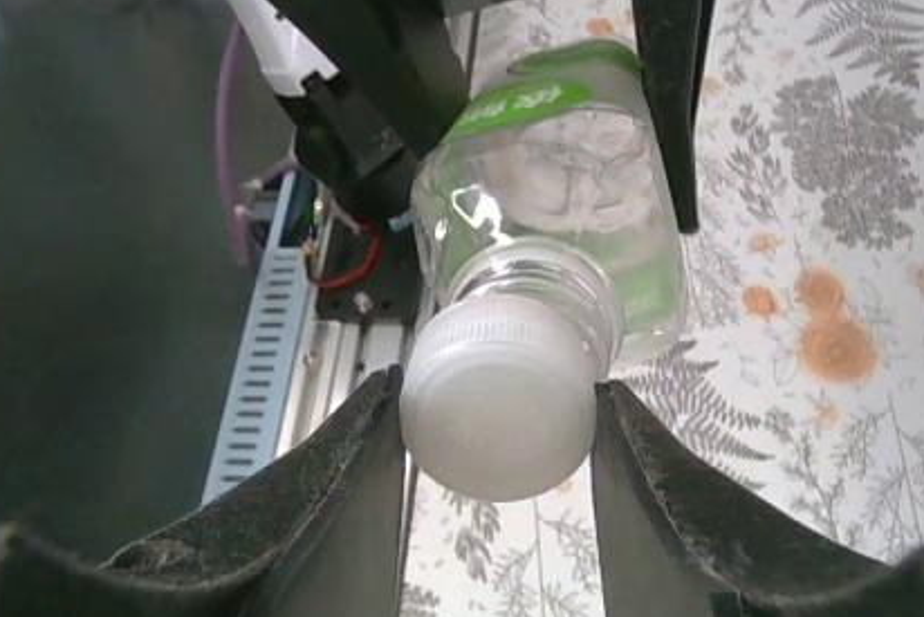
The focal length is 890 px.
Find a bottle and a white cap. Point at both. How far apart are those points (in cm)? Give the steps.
Bottle: pixel (548, 243), depth ≈ 17.3 cm
White cap: pixel (499, 389), depth ≈ 13.6 cm
Gap in the image plane ≈ 2.6 cm
Depth gap = 17.3 - 13.6 = 3.7 cm
Distance = sqrt(gap in the image plane^2 + depth gap^2) = sqrt(2.6^2 + 3.7^2) = 4.5 cm
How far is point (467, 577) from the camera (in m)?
0.501
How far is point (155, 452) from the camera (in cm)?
56.7
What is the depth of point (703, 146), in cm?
63.9
